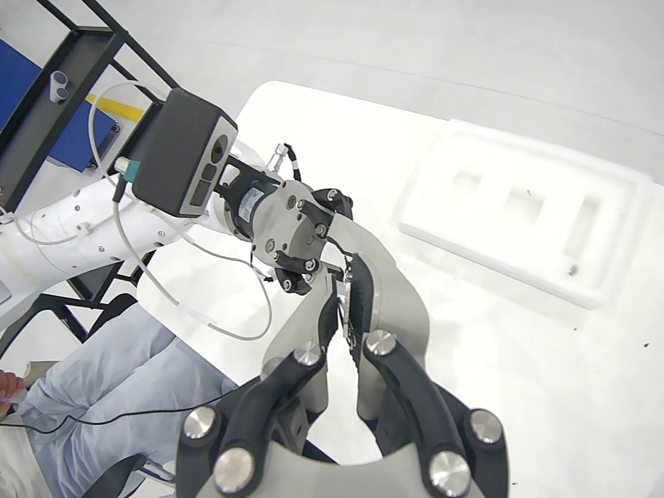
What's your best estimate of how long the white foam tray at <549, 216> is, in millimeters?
~321 millimeters.

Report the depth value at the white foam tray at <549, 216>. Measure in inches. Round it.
~16 inches.

